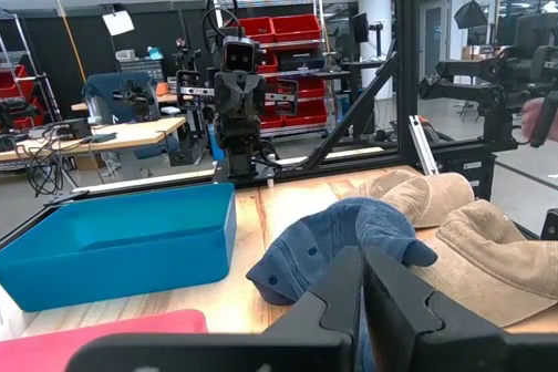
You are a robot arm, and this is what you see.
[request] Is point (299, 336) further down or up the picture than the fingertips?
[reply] In the picture, point (299, 336) appears further down.
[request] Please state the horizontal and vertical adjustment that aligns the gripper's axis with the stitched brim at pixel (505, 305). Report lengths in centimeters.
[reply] Move the gripper 15.2 centimeters right and 14.5 centimeters down.
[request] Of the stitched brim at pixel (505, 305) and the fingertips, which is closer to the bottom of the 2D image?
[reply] The stitched brim at pixel (505, 305) is closer to the bottom edge than the fingertips.
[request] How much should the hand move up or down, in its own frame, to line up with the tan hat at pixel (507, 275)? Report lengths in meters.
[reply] In gripper coordinates, the vertical correction needed to align with the tan hat at pixel (507, 275) is 0.123 meters down.
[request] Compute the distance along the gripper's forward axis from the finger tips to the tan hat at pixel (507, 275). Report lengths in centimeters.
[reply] 19.6 centimeters in the pointing direction.
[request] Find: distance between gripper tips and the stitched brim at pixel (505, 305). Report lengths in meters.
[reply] Around 0.277 meters, I'd say.
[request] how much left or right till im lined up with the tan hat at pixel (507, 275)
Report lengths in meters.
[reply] About 0.157 meters right, I think.
